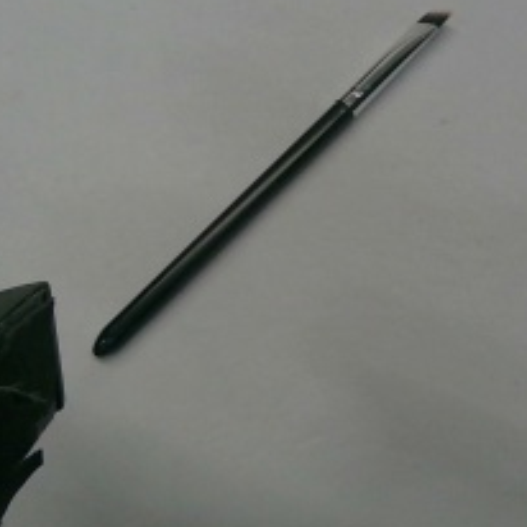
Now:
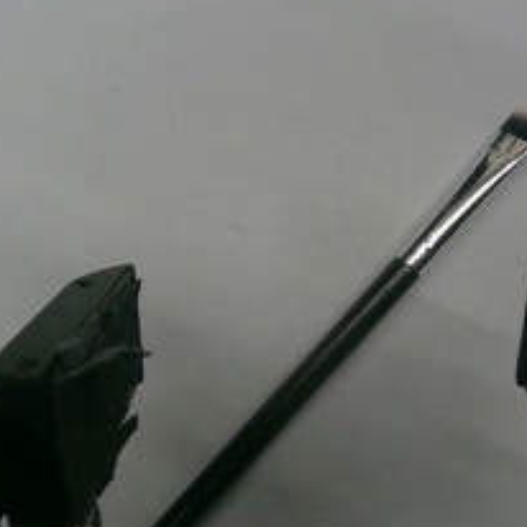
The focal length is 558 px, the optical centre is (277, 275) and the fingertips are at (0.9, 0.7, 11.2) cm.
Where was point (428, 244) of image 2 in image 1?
[363, 91]
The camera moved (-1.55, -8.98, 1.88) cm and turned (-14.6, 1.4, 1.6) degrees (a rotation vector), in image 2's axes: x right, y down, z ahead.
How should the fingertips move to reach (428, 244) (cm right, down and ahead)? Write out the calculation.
Same point in image 1: (363, 91)
Lens distortion: small
Corrected for the turn = (363, 91) rotated by (14.6, -1.4, -1.6) degrees = (351, -87)
Shift in y = -87 - 244 = -331 px
Pixels from centre = -87 - 275 = -362 px
Depth = (focal length · move down - pixels from centre · move ahead) / shift = (558 · (-8.98) - (-362) · 1.88) / (-331) = (-5010.84 - (-680.56)) / (-331) = -4330.28 / (-331) = 13.1 cm
Right of the camera = (x - centre x) · depth / focal length = (428 - 277) · 13.1 / 558 = 3.5 cm
Down from the camera = (y - centre y) · depth / focal length = (244 - 275) · 13.1 / 558 = -0.7 cm
Offset = (right, down, depth) - fingertips = (3.5, -0.7, 13.1) - (0.9, 0.7, 11.2) = (2.6, -1.4, 1.9) cm
Between the fingers? no
